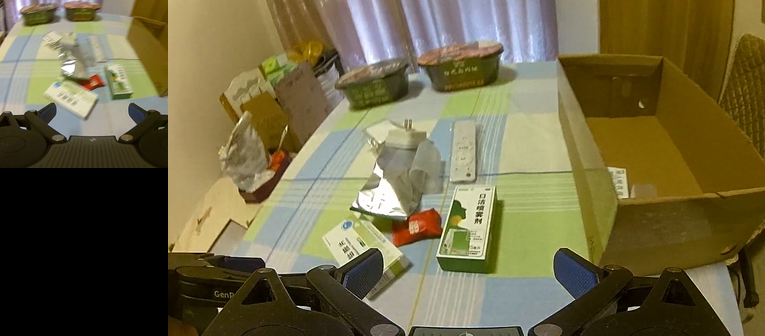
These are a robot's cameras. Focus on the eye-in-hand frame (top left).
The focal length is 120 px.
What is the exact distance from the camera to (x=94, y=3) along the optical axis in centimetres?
56.1

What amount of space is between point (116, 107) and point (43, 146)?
28.7 centimetres

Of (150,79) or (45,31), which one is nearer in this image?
(150,79)

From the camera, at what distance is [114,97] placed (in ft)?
1.05

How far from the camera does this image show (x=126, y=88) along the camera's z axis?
31.3 cm

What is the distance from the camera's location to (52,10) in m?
0.49

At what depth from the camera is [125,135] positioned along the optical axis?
0.206ft

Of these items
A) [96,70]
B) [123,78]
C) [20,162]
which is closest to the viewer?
[20,162]

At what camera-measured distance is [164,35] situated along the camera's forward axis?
469 millimetres

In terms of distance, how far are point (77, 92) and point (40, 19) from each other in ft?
1.50

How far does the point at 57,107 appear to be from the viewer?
297mm

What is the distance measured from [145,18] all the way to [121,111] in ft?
1.40

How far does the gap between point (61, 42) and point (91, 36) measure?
0.14 meters

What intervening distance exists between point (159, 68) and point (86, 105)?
26.6 cm

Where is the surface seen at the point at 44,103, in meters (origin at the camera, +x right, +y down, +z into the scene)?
(-0.110, 0.053, 0.308)

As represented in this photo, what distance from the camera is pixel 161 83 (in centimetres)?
32.3

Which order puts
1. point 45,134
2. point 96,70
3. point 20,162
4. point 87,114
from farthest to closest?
1. point 96,70
2. point 87,114
3. point 45,134
4. point 20,162

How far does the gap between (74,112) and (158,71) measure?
0.29 m

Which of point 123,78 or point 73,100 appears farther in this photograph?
point 123,78

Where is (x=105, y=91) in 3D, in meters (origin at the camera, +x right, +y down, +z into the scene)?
(0.064, 0.023, 0.343)

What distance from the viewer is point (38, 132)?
0.237 feet

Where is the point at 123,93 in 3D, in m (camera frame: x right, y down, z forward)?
(0.107, 0.026, 0.304)

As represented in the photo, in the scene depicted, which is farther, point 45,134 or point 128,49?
point 128,49
